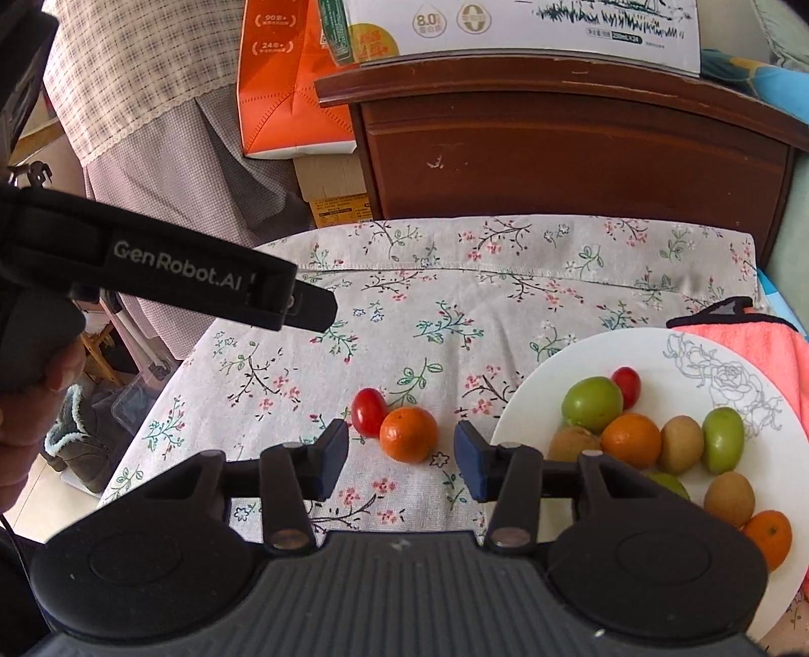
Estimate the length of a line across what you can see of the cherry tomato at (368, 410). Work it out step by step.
Actual size ≈ 2.6 cm
Opposite edges: (359, 433), (377, 390)
Size in pixels = √((377 − 359)² + (433 − 390)²) = 47 px
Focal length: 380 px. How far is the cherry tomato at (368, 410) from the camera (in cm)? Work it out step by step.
Depth = focal length × actual size / size in pixels = 380 × 2.6 / 47 = 21.0 cm
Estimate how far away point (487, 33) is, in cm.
24.4
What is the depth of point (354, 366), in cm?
24.9
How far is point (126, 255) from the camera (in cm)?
6.9
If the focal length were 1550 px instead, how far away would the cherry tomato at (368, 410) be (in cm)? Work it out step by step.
Depth = focal length × actual size / size in pixels = 1550 × 2.6 / 47 = 85.7 cm
